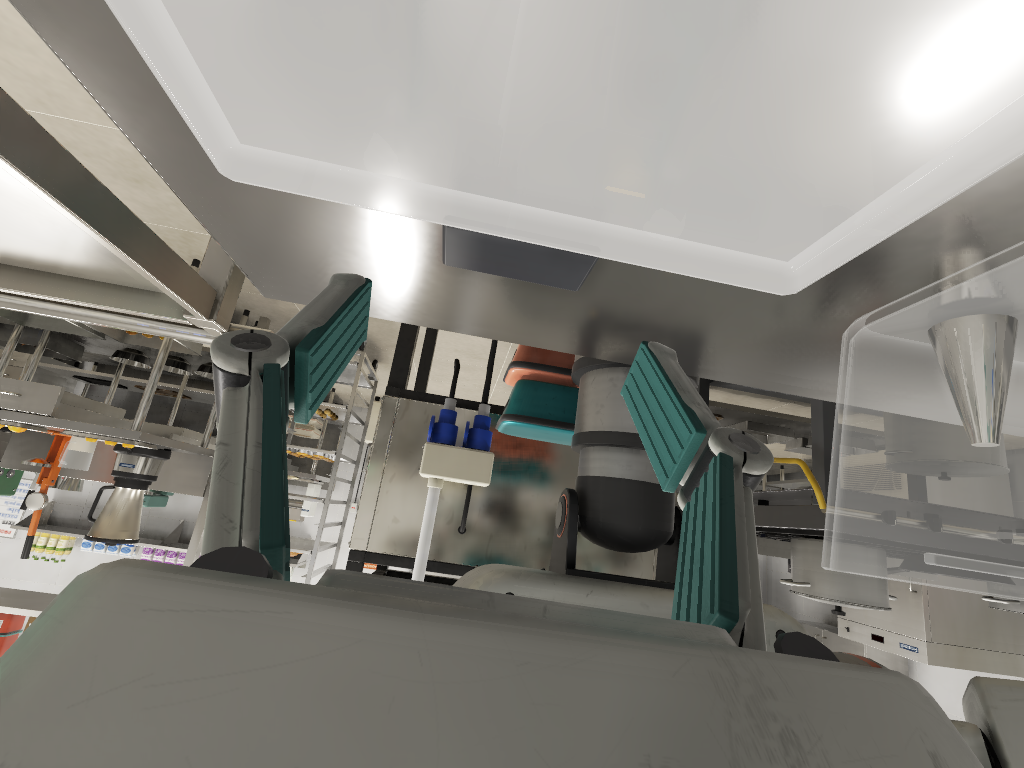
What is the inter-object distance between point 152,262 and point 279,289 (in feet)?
0.505

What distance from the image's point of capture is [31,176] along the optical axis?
25.5cm

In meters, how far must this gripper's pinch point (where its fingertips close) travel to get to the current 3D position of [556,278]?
0.047

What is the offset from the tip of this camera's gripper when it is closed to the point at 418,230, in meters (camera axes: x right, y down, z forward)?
(-0.036, -0.053, 0.028)

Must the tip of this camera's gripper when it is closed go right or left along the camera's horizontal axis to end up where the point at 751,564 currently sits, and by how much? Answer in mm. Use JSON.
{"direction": "right", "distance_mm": 54}

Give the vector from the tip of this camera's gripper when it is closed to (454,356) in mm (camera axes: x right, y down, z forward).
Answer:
(-377, -171, 3010)

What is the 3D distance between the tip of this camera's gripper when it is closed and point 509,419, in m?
0.596

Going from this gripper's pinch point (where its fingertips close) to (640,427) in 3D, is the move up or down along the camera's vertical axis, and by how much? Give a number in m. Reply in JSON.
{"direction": "down", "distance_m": 0.026}

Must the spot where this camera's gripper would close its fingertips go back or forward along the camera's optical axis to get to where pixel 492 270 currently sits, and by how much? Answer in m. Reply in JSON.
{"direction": "forward", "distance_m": 0.028}

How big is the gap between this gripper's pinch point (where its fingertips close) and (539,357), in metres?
0.630

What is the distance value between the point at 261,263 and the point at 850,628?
4.549 meters

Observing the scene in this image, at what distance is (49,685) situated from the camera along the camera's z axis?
0.123ft

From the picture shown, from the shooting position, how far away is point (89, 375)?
14.963 feet

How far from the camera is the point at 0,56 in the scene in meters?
1.271

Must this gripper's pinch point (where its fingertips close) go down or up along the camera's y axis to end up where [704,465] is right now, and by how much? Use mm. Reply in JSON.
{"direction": "down", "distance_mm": 33}

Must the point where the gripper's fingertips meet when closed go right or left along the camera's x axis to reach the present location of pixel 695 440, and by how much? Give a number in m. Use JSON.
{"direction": "right", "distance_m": 0.055}

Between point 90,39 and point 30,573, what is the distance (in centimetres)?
674.4

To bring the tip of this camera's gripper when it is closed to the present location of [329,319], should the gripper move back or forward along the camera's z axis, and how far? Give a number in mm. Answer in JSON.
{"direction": "back", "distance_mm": 35}

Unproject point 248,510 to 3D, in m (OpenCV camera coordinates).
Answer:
(-0.042, 0.020, 0.077)

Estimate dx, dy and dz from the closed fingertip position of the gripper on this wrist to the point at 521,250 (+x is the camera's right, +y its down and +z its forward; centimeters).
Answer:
(0.6, -4.0, 1.0)
